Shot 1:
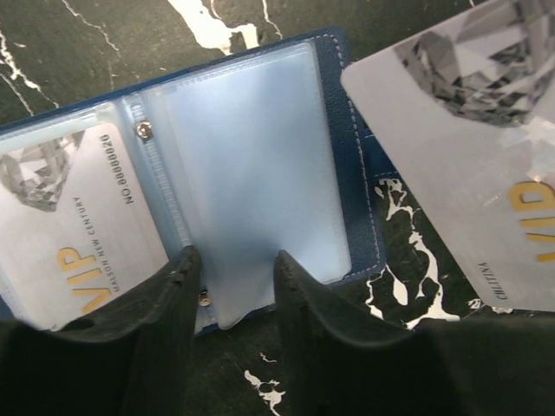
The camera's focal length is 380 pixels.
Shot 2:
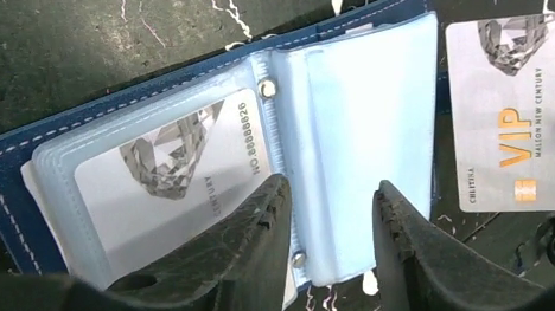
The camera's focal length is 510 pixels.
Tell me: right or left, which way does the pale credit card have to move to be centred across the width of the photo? left
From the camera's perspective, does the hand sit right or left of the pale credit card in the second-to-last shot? right
